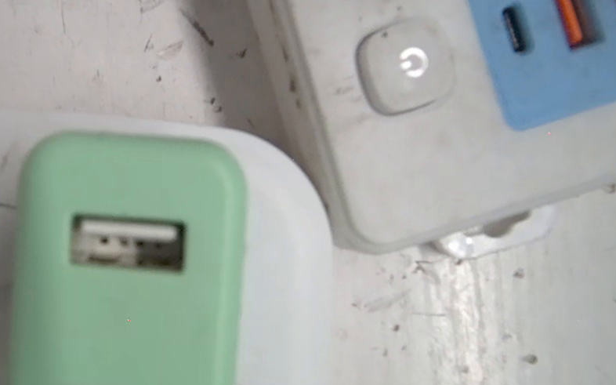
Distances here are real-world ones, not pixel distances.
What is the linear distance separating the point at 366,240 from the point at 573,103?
0.131 ft

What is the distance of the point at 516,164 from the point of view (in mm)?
106

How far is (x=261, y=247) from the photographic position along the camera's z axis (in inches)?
3.83

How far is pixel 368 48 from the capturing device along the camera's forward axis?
0.324 ft

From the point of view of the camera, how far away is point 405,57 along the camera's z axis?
10.1 centimetres

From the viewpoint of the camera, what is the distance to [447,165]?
10.3cm

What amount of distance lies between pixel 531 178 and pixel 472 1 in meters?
0.030

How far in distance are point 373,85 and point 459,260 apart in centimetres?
5.4

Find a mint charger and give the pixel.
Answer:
(126, 339)

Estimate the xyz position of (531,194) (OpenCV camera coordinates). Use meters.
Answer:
(0.035, 0.000, 0.108)

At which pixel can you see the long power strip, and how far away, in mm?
(402, 161), 101 mm

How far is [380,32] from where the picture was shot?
9.9cm

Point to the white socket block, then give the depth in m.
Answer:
(280, 323), 0.098 m

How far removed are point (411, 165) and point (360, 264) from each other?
0.036m

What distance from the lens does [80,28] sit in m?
0.114

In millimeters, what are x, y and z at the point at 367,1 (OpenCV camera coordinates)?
(9, -31, 99)

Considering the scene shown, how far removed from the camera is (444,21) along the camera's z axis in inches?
4.03

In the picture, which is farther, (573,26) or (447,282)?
(447,282)
